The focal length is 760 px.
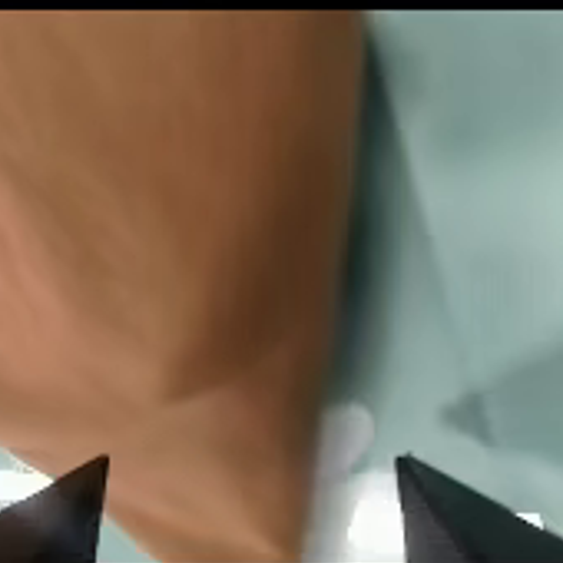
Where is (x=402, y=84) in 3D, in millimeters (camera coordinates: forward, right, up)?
(148, 23, 37)

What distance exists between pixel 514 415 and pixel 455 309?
2.5 cm

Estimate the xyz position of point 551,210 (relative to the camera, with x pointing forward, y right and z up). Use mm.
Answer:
(137, 47, 12)

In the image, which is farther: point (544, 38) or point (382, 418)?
point (382, 418)

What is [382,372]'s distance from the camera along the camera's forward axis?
6.85 inches

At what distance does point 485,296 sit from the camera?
151mm

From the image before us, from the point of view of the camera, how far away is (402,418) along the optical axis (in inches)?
6.88

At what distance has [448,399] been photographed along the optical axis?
0.17m

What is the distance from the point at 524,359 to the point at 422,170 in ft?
0.14

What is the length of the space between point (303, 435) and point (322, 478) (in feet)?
0.06

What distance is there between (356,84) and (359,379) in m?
0.07

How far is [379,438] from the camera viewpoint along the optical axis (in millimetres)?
182

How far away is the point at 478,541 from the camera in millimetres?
145

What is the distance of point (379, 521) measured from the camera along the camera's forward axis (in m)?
0.19

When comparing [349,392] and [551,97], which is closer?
[551,97]

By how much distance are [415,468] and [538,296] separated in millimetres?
58

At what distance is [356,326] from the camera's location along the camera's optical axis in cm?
17.4

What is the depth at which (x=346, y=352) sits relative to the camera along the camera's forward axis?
0.587 ft

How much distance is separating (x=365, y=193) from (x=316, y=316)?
0.03 metres

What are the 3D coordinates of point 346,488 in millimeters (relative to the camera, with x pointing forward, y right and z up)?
(195, 17, -54)

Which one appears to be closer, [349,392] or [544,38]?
[544,38]
